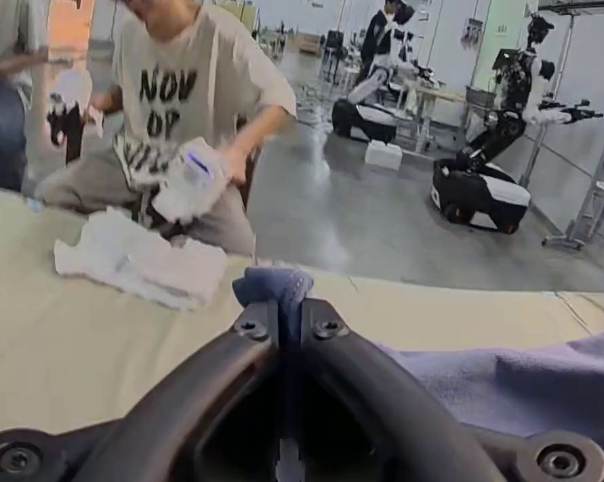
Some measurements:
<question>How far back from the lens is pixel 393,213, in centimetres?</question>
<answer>254.6 cm.</answer>
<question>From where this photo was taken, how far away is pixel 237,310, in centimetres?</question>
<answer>73.6 cm.</answer>
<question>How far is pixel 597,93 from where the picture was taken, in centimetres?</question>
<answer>216.2 cm.</answer>
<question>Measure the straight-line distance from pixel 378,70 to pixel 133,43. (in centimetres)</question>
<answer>331.4 cm.</answer>
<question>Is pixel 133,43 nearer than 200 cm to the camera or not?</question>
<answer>Yes.</answer>
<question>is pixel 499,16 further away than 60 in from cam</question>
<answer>Yes.</answer>
